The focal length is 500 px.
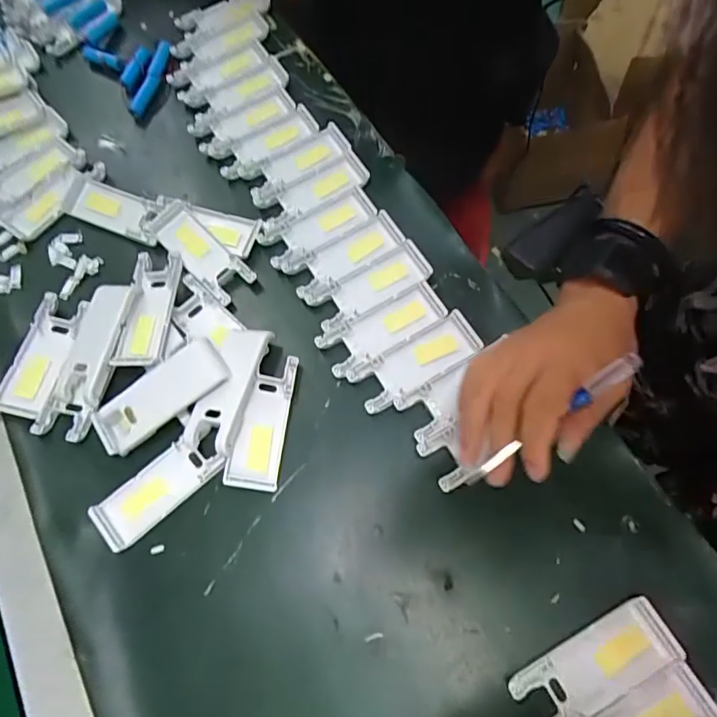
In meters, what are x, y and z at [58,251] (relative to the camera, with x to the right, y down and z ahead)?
(-0.278, -0.099, 0.460)

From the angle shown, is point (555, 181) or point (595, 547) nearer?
point (595, 547)

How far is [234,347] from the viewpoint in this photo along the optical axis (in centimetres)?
39.6

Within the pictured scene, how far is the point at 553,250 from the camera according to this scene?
0.353m

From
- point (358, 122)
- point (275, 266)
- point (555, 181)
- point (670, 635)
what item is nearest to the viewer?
point (670, 635)

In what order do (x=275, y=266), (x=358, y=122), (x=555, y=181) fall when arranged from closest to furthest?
(x=275, y=266)
(x=358, y=122)
(x=555, y=181)

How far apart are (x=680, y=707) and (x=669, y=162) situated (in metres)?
0.392

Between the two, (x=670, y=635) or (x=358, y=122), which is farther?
(x=358, y=122)

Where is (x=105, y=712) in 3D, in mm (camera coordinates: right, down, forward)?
(-162, 227, 319)

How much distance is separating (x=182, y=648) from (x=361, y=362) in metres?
0.235

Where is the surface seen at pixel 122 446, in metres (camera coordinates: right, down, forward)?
(-0.180, 0.067, 0.378)

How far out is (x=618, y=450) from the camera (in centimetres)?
35.8

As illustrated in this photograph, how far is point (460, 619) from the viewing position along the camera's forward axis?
13.21 inches

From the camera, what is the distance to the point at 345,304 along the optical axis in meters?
0.418

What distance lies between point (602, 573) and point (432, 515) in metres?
0.119

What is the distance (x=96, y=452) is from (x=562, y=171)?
3.888 ft

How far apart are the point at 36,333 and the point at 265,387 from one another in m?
0.201

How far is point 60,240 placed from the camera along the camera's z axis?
0.464 metres

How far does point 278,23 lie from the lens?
1.846 ft

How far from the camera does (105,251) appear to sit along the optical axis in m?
0.461

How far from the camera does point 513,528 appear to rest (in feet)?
1.162

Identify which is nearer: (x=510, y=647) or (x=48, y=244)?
(x=510, y=647)

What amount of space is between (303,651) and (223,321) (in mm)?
258
